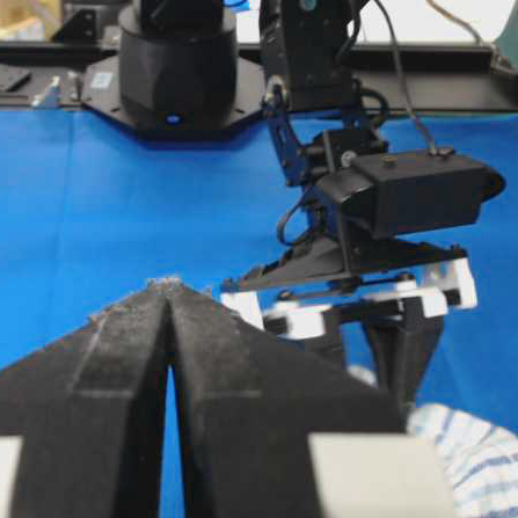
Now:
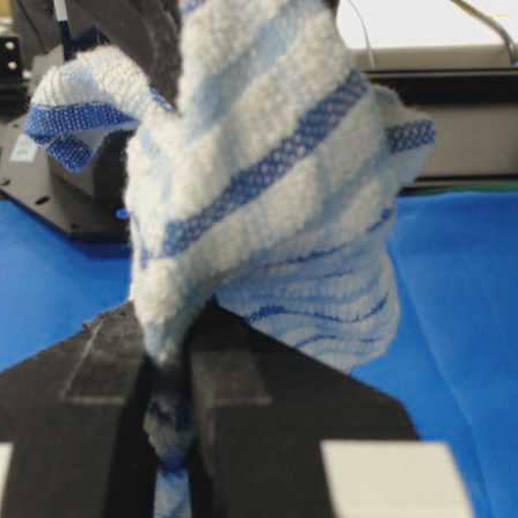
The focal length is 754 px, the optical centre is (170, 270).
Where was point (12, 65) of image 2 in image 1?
[88, 32]
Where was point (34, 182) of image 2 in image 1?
[109, 99]
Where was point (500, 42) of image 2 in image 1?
[472, 40]
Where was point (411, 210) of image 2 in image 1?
[385, 128]
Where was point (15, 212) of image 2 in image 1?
[95, 118]
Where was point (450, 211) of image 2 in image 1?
[413, 130]
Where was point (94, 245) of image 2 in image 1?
[152, 141]
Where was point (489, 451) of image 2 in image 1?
hidden
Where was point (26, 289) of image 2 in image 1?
[103, 163]
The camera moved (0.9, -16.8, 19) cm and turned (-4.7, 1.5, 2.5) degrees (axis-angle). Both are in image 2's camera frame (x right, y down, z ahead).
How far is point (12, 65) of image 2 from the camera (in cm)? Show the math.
Match in image 1: (88, 32)
Lens distortion: small
With the camera's turn undone = (88, 32) rotated by (4.7, -1.5, -2.5) degrees = (53, -34)
Disparity in y = -34 - 65 = -99 px
Pixels from centre = -34 - 270 = -304 px
Depth = (focal length * move down - pixels from centre * move ahead) / disparity = (754 * (-16.8) - (-304) * 19) / (-99) = (-12667.2 - (-5776)) / (-99) = -6891.2 / (-99) = 69.6 cm
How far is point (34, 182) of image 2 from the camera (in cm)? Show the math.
Match in image 1: (109, 99)
Lens distortion: small
With the camera's turn undone = (109, 99) rotated by (4.7, -1.5, -2.5) degrees = (79, 35)
Disparity in y = 35 - 182 = -147 px
Pixels from centre = 35 - 270 = -235 px
Depth = (focal length * move down - pixels from centre * move ahead) / disparity = (754 * (-16.8) - (-235) * 19) / (-147) = (-12667.2 - (-4465)) / (-147) = -8202.2 / (-147) = 55.8 cm
